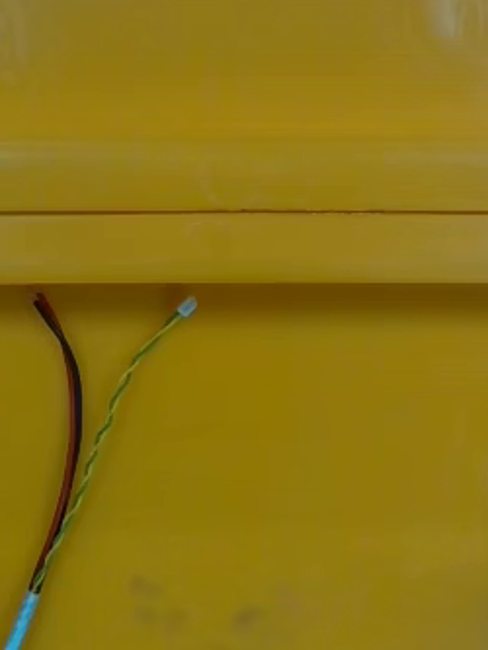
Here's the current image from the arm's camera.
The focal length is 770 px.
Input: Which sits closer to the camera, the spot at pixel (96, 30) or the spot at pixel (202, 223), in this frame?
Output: Of the two, the spot at pixel (96, 30) and the spot at pixel (202, 223), the one nearest the camera is the spot at pixel (202, 223).
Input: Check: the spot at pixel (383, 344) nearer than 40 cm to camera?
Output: Yes
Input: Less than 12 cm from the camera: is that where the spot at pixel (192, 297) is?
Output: No
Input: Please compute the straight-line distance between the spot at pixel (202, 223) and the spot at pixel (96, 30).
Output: Straight-line distance, the spot at pixel (202, 223) to the spot at pixel (96, 30): 8.9 cm.
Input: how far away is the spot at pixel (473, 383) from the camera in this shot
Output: In this image, the depth of the spot at pixel (473, 383) is roughly 24.3 cm.
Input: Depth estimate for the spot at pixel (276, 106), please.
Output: The image puts the spot at pixel (276, 106) at a depth of 23.1 cm.
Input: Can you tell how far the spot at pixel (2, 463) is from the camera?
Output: Measured from the camera, the spot at pixel (2, 463) is 24.0 cm away.
